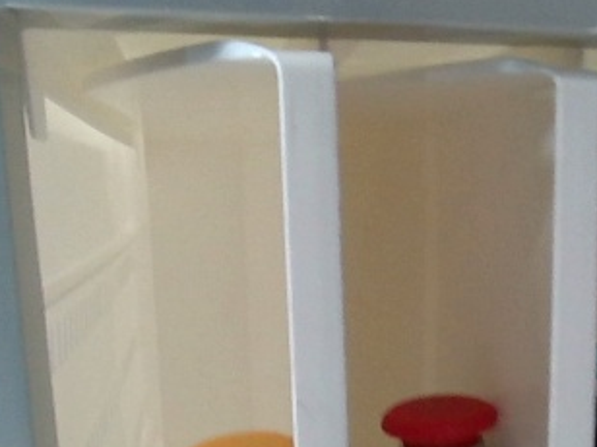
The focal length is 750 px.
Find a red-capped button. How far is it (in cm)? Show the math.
Position in the image: (433, 424)
Edges: (382, 424), (493, 424)
Span in pixels = 493 − 382 = 111 px
Real span ≈ 3.6 cm
Depth = focal length × real span / span in pixels = 750 × 3.6 / 111 = 24.3 cm
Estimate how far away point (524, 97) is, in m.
0.20
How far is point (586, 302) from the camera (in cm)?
19.1
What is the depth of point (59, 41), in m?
0.16
